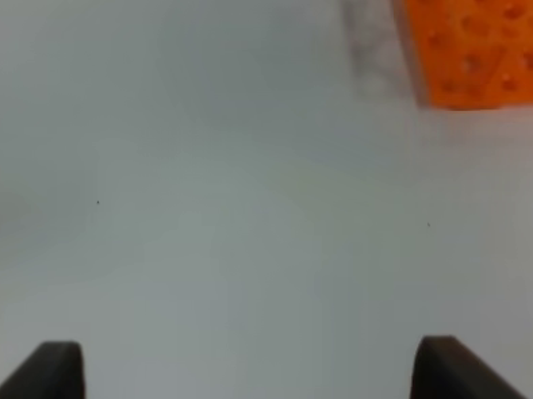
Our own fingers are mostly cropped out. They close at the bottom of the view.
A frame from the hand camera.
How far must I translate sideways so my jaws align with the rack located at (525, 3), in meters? 0.167 m to the right
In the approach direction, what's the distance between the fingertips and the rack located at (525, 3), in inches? Around 14.6 in
